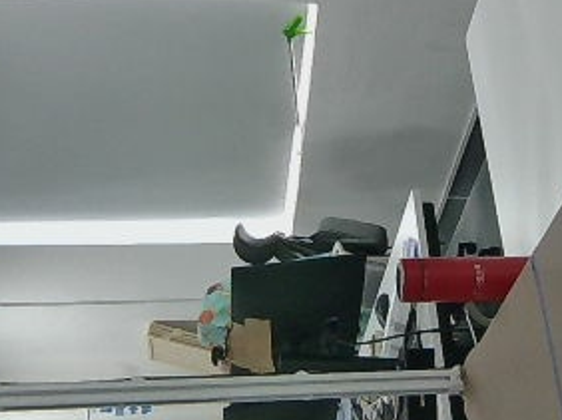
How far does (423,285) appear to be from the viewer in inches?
51.76

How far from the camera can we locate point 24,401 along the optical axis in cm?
140.0

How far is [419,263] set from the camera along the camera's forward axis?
1327mm

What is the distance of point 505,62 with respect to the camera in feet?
4.99

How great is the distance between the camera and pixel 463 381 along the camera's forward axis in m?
1.44
